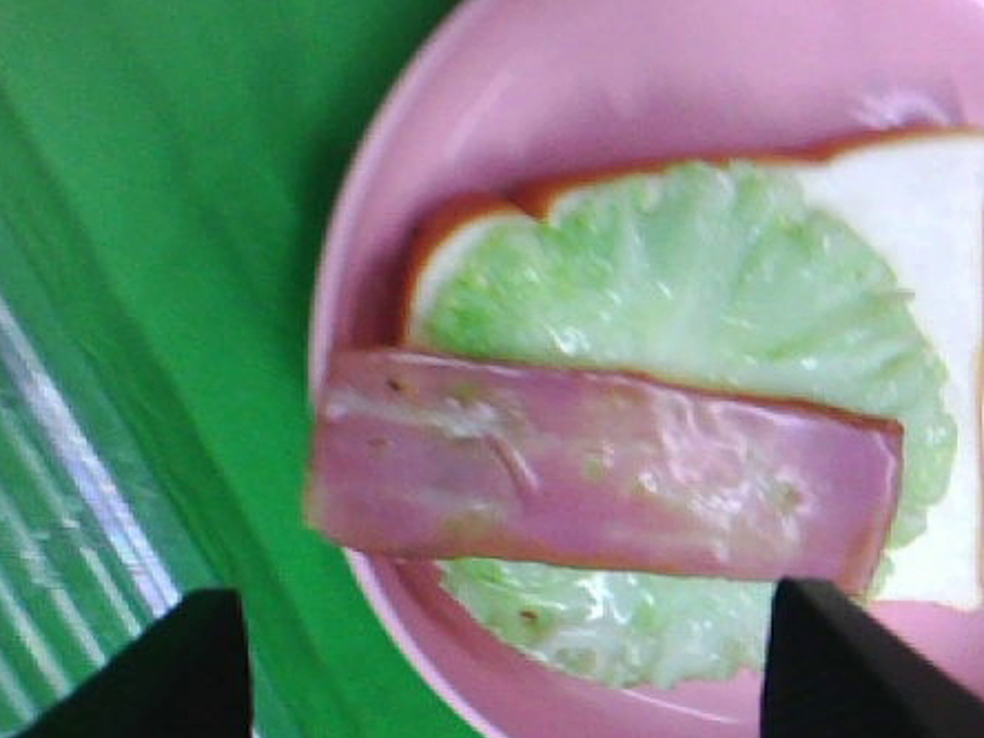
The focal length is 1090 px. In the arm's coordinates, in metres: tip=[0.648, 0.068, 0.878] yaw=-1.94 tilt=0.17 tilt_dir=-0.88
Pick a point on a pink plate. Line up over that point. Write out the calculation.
Pink plate: pixel (681, 23)
Spot straight below the gripper: (449, 420)
Gap right in the picture: about 0.049 m
Gap up in the picture: about 0.081 m
Picture right, in the arm's axes = (cos(yaw), sin(yaw)) = (cos(-1.94), sin(-1.94)) = (-0.361, -0.933)
Picture up, in the arm's axes = (-sin(yaw), cos(yaw)) = (0.933, -0.361)
Move = gap right * picture right + gap up * picture up = 0.049 * (-0.361, -0.933) + 0.081 * (0.933, -0.361) = (0.058, -0.075) m
Target = tip + move = (0.648, 0.068) + (0.058, -0.075) = (0.706, -0.007) m
Length of the move = sqrt(0.058^2 + (-0.075)^2) = 0.095 m
Lined up already (within 0.02 m)? 0.095 >= 0.02, so no
